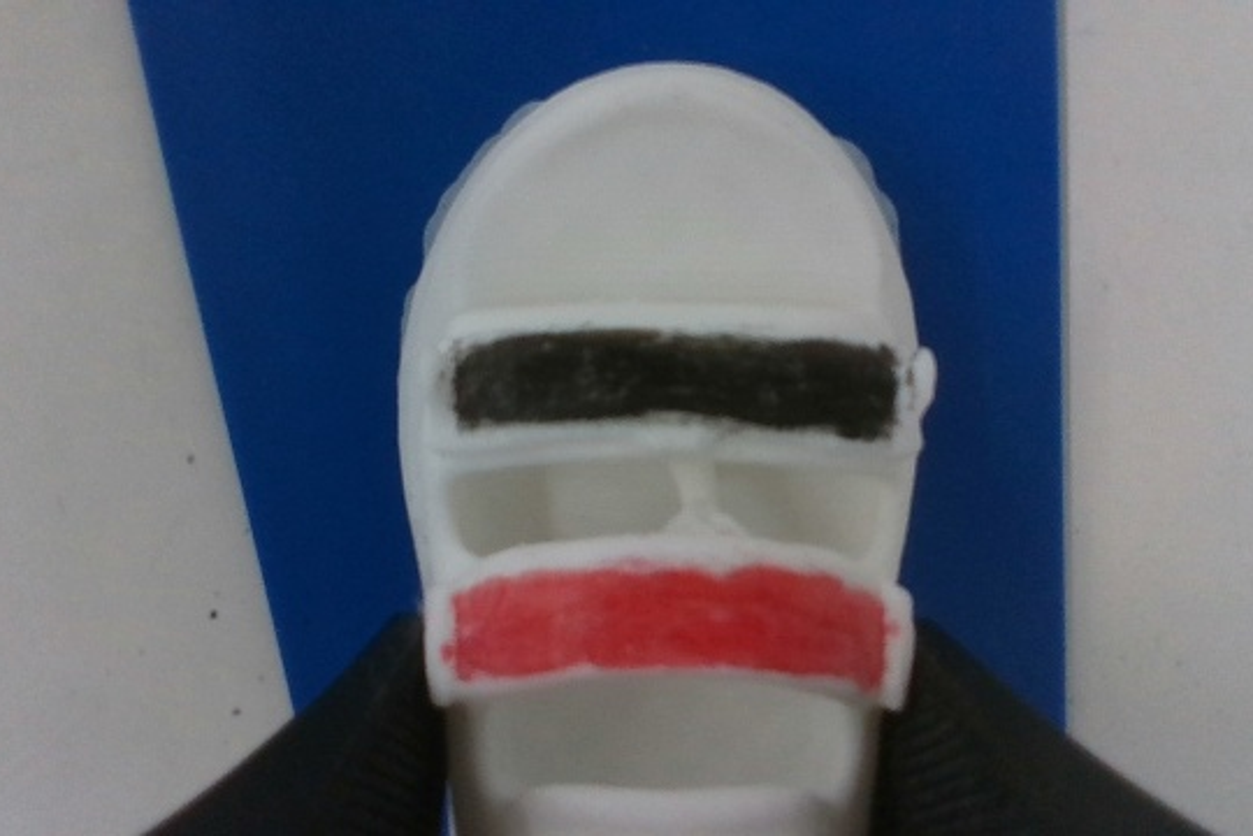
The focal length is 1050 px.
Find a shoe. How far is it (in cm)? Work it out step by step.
Pixel: (664, 444)
Opposite edges: (400, 449), (920, 449)
Apparent size = 920 - 400 = 520 px
Real size ≈ 5.7 cm
Distance from the camera = focal length · real size / apparent size = 1050 · 5.7 / 520 = 11.5 cm
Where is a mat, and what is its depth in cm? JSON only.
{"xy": [277, 277], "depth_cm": 13.0}
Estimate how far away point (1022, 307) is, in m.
0.135
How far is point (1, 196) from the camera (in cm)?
12.6
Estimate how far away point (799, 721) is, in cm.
10.8
